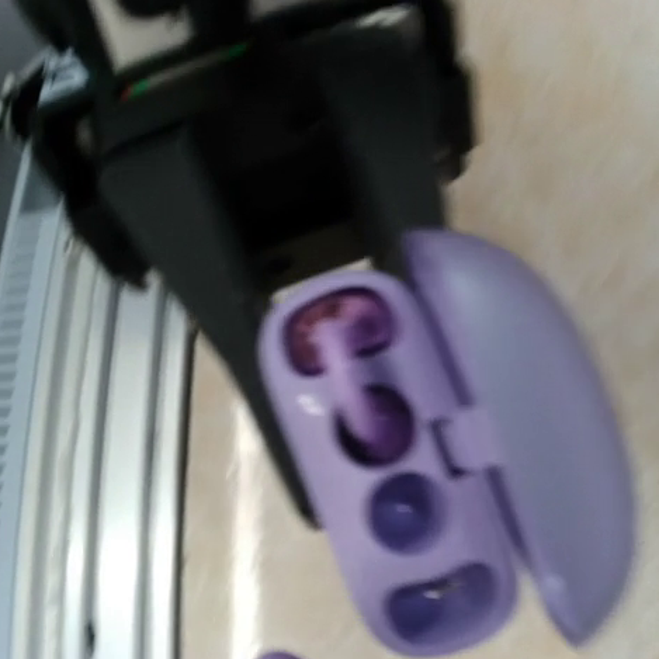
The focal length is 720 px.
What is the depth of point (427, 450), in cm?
10.8
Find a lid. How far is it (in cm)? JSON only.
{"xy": [519, 357], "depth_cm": 9.0}
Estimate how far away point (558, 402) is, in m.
0.090
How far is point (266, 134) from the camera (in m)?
0.141
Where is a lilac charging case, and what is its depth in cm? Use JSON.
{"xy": [457, 474], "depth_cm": 11.0}
